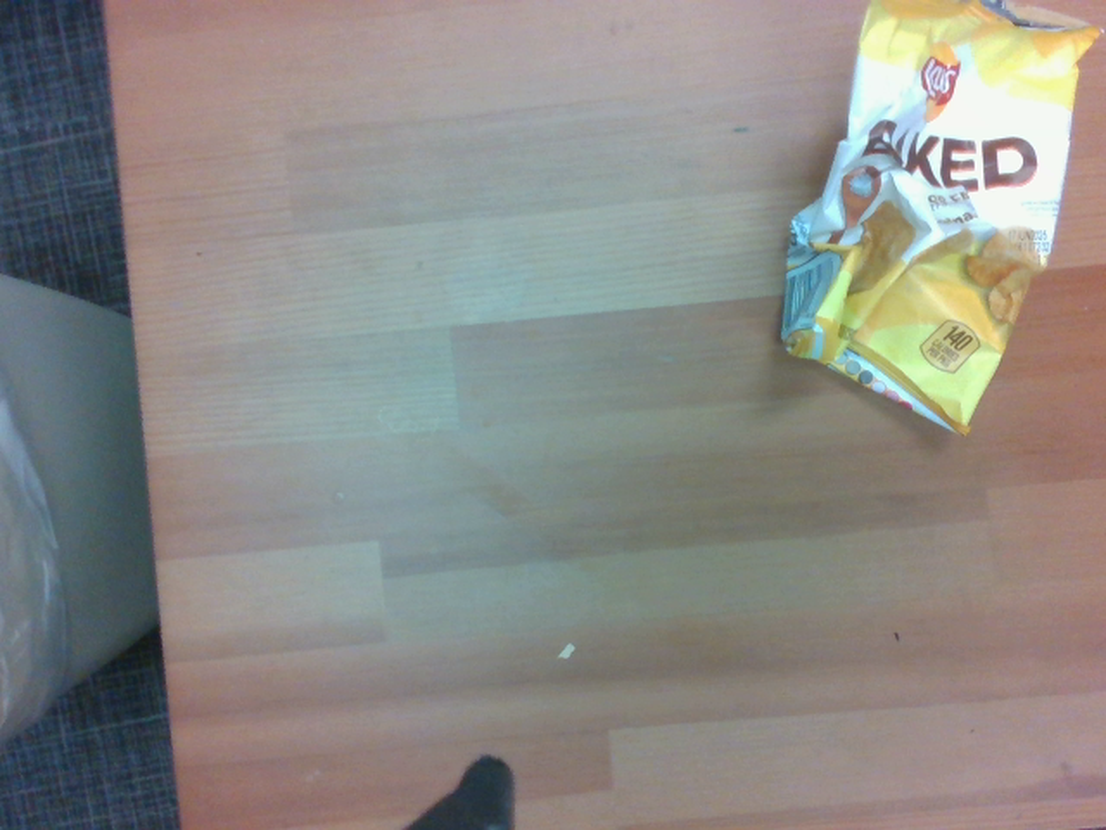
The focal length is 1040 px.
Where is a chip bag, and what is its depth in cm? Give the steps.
Position in the image: (927, 227)
Endpoints: (833, 160), (1053, 238)
Span in pixels = sqrt((1053 - 833)^2 + (238 - 160)^2) = 233 px
Actual span ≈ 8.9 cm
Distance = focal length * actual span / span in pixels = 1040 * 8.9 / 233 = 39.7 cm
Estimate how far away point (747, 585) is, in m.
0.432
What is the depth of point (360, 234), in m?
0.436
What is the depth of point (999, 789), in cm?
42.9
